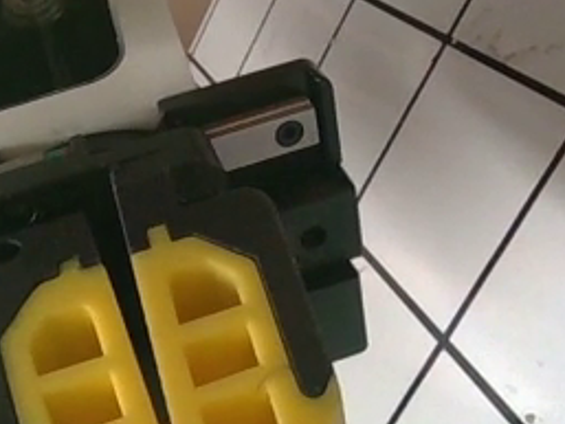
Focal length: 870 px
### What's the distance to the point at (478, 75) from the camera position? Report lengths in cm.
37.4

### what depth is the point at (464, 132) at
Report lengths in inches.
14.5

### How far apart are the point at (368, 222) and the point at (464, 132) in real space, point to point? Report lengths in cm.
6.6

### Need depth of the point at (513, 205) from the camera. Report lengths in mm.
333

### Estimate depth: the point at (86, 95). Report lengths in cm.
17.6

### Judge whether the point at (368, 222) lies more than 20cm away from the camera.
yes

